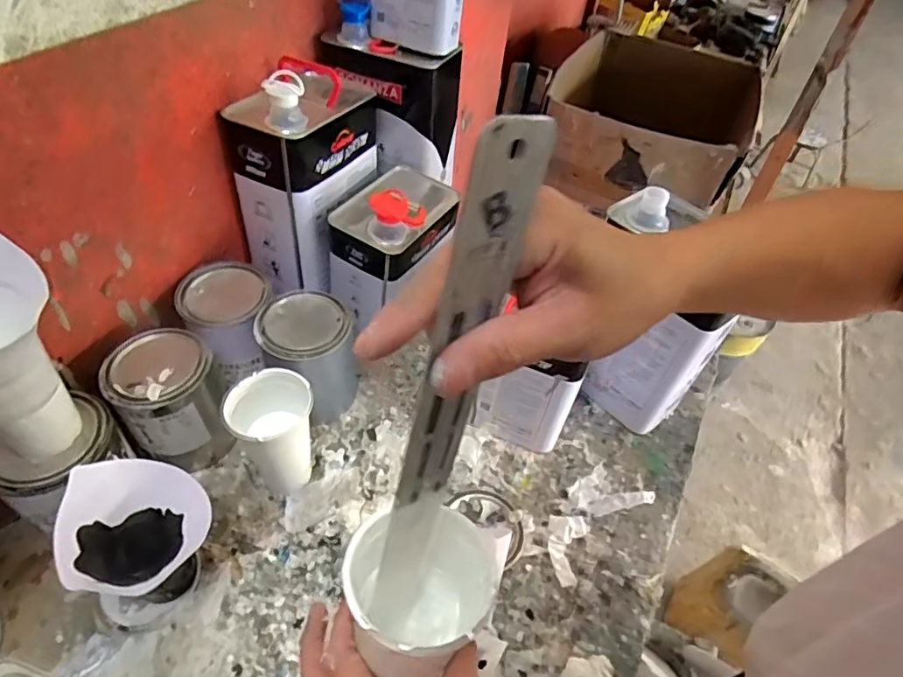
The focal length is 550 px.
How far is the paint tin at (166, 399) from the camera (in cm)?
61.2
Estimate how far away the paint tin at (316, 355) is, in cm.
67.2
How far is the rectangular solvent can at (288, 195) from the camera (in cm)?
70.8
